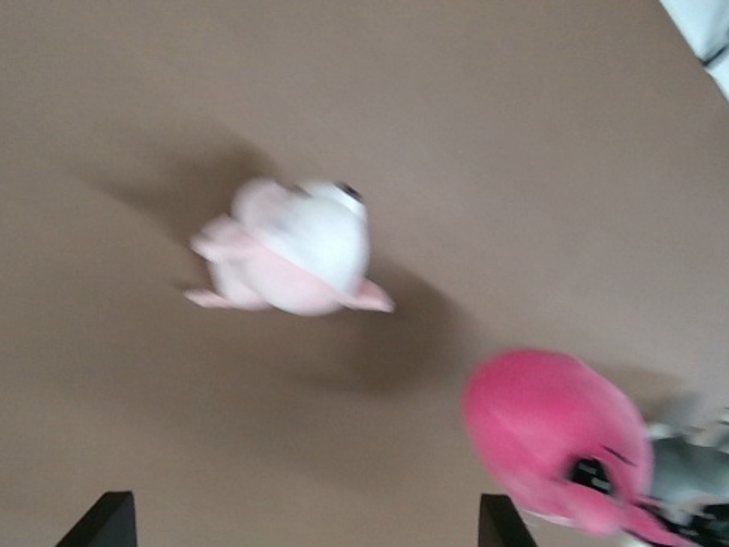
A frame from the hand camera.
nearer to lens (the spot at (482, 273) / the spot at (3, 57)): the spot at (3, 57)
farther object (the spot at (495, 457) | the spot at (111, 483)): the spot at (111, 483)
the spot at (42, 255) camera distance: 20.4 inches
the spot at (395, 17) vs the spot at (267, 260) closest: the spot at (267, 260)
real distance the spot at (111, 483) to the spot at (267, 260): 14.6 inches
